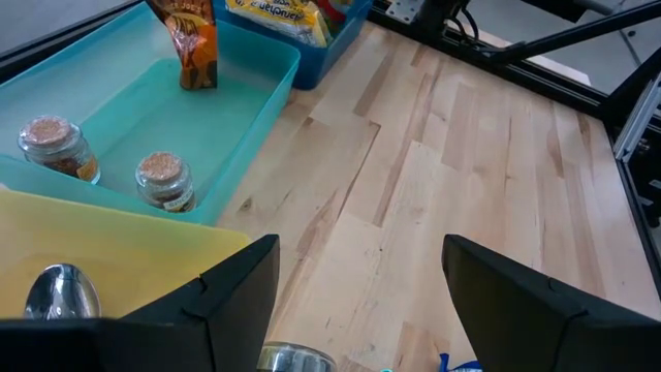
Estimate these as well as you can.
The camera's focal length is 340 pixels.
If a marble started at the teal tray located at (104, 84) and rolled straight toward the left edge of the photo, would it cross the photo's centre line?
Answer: no
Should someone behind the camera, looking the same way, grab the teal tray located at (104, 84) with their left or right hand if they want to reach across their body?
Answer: right
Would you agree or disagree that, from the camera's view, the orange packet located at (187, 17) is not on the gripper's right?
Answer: agree
